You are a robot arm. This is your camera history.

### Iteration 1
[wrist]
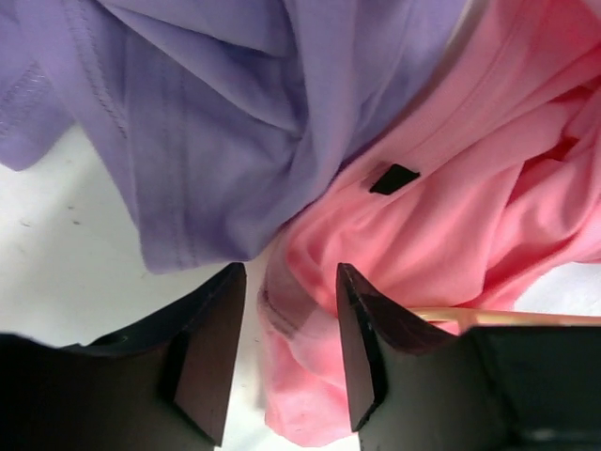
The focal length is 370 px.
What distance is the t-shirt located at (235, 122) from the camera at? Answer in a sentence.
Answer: It's 13.4 centimetres away.
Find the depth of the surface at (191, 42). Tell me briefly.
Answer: About 11.2 centimetres from the camera.
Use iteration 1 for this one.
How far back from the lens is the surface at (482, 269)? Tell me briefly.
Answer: Estimated at 15.9 centimetres.

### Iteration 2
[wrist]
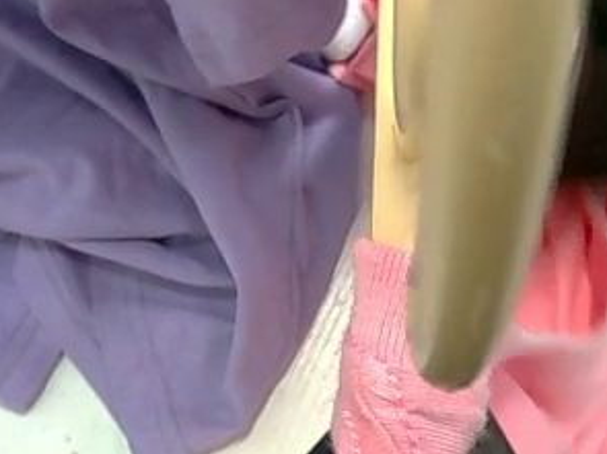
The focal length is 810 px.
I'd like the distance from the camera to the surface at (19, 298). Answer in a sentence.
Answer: It's 34.5 centimetres away.
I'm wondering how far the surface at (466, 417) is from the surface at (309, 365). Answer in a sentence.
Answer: It comes to 23.7 centimetres.

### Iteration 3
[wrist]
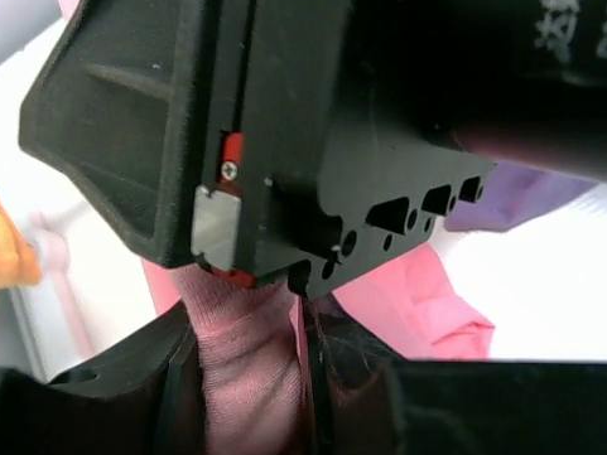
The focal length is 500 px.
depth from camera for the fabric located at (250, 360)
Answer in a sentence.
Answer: I'd say 10.0 centimetres.
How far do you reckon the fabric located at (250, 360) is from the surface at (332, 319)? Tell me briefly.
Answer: ~1.9 centimetres
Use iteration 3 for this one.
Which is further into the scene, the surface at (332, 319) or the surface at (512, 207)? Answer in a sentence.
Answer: I'd go with the surface at (512, 207).
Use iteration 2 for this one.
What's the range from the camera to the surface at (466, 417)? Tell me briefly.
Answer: Close to 10.3 centimetres.
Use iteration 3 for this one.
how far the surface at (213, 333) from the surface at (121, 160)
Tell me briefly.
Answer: Estimated: 3.8 centimetres.
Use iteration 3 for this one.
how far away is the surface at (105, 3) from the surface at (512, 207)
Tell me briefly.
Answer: roughly 32.7 centimetres
